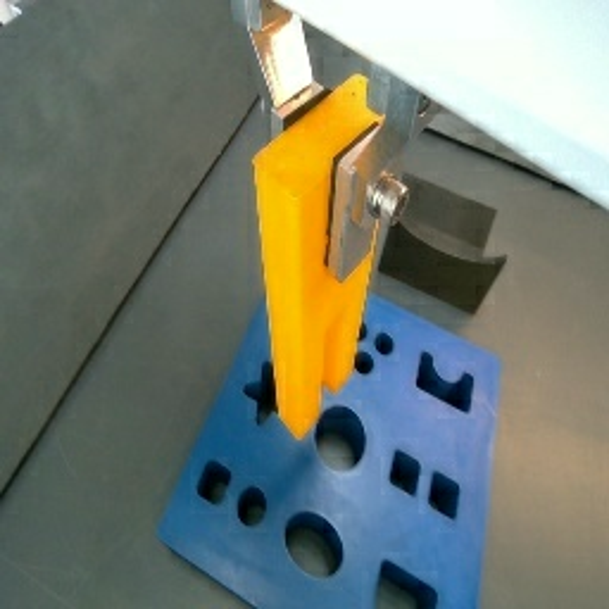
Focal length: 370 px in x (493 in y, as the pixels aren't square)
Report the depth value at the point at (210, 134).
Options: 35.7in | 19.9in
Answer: 19.9in
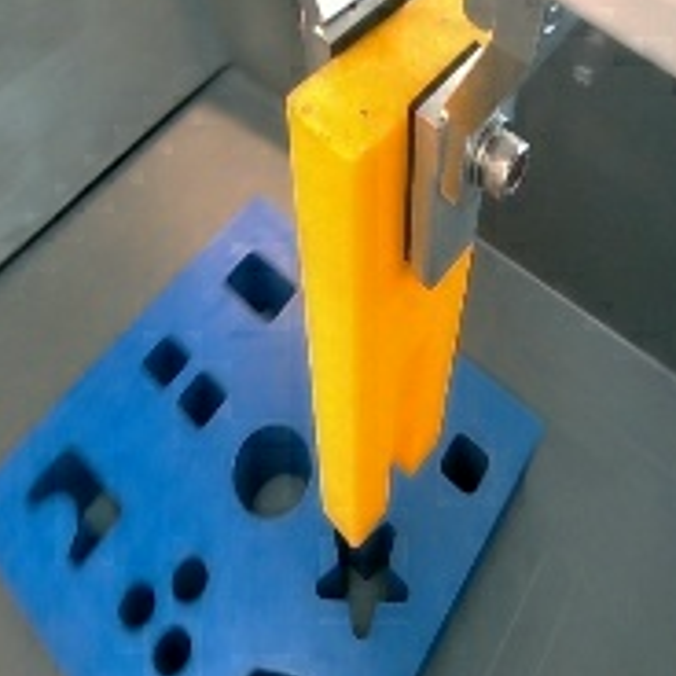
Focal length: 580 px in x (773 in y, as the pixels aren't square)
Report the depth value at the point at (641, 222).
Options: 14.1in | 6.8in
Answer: 14.1in
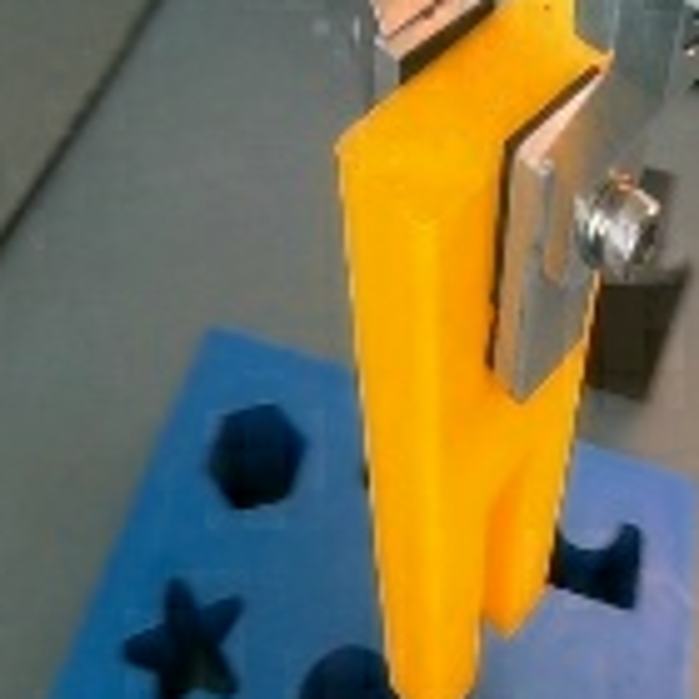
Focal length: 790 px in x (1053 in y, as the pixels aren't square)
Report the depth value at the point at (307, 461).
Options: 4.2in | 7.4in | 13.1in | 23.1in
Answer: 13.1in
